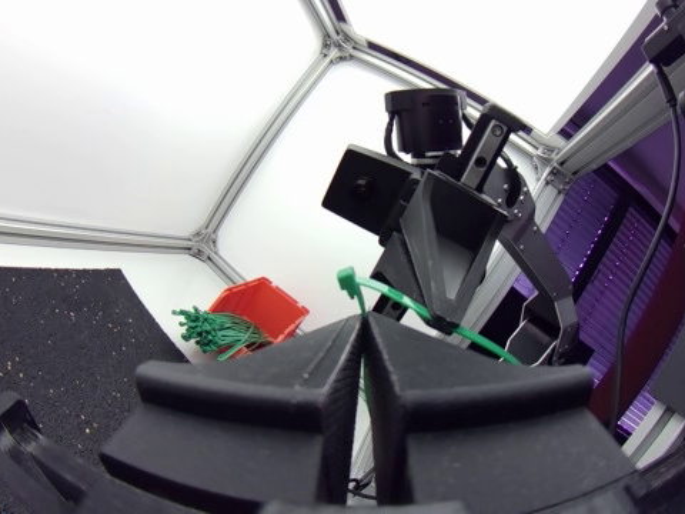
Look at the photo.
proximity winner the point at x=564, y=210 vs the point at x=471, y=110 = the point at x=471, y=110
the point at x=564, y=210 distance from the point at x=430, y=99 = 259.4 cm
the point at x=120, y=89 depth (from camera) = 44.6 cm
